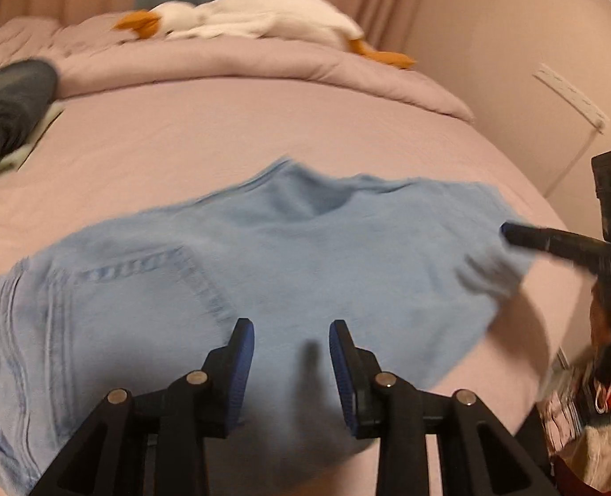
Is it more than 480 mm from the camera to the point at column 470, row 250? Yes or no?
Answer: no
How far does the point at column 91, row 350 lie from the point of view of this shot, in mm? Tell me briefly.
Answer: Roughly 103 mm.
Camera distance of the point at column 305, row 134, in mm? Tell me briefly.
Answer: The camera is 341 mm from the point at column 305, row 134.
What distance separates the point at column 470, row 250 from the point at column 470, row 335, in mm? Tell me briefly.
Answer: Approximately 108 mm.
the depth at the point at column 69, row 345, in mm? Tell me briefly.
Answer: Close to 99 mm.
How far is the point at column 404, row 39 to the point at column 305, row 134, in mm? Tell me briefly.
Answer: I'd say 1430 mm.
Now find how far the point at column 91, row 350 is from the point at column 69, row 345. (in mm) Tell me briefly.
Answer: That's roughly 16 mm.
